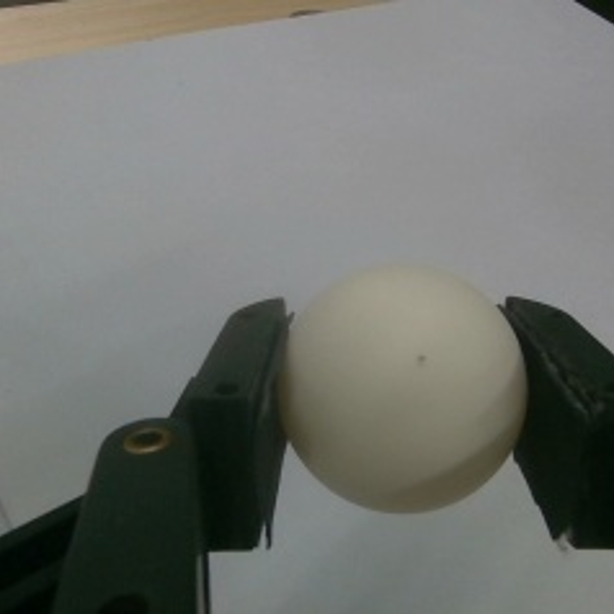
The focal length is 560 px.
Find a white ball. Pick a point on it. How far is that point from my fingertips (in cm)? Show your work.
Where the fingertips would meet: pixel (388, 347), depth: about 11.4 cm
White ball: pixel (403, 380), depth: about 7.0 cm
Ahead = object depth - fingertip depth = 7.0 - 11.4 = -4.4 cm
Right of the fingertips: about -0.2 cm
Down from the fingertips: about 0.1 cm
Distance = sqrt(ahead^2 + right^2 + down^2) = sqrt((-4.4)^2 + (-0.2)^2 + 0.1^2) = 4.4 cm
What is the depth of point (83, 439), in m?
0.18
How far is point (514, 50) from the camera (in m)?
0.43
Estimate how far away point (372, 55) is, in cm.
38.0
